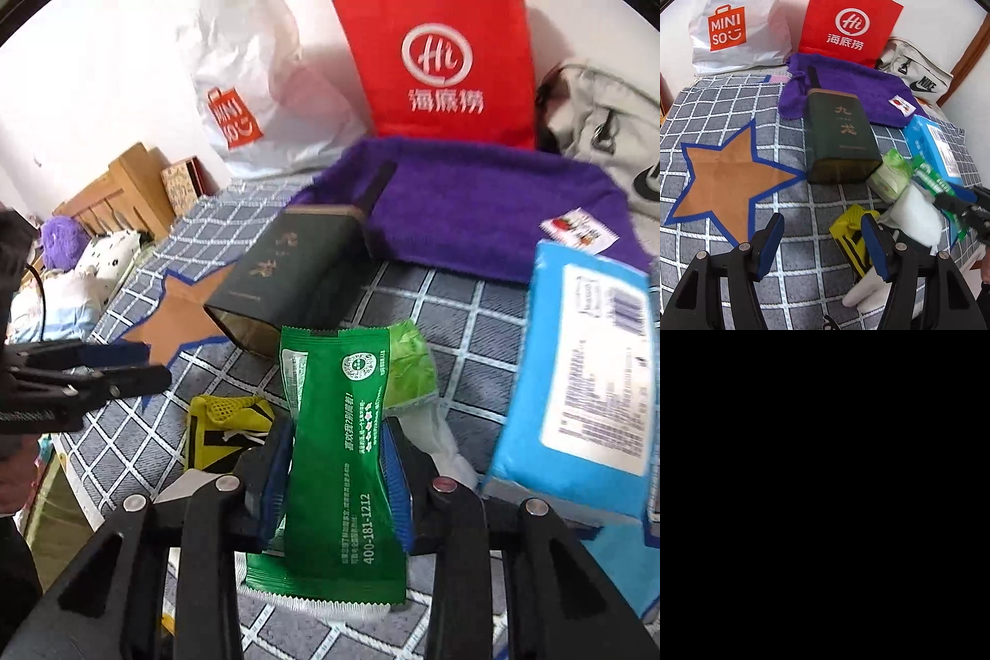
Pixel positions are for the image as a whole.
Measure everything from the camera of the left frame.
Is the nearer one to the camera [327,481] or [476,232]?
[327,481]

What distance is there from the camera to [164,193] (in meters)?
0.80

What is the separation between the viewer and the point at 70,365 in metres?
0.17

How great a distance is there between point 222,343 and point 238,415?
92 mm

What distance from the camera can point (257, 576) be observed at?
0.300ft

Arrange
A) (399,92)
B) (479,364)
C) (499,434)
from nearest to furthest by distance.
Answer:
1. (499,434)
2. (479,364)
3. (399,92)

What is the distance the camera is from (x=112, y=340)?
1.065 feet

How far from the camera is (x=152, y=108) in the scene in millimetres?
593

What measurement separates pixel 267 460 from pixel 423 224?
0.885 ft

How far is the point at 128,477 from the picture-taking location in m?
0.21

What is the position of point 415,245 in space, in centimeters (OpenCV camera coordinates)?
(6.7, -6.8, 23.6)

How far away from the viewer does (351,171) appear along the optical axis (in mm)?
356

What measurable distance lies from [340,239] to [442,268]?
94mm

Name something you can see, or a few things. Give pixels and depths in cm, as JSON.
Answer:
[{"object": "green wet-wipe packet", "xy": [356, 386], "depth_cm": 12.7}, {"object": "blue wipes pack", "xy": [589, 376], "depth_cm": 11.0}]

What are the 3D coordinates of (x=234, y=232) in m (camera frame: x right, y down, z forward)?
(-0.126, -0.130, 0.386)

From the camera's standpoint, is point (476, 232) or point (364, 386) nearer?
point (364, 386)

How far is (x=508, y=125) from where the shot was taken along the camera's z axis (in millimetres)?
276

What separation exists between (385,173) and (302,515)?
1.262ft
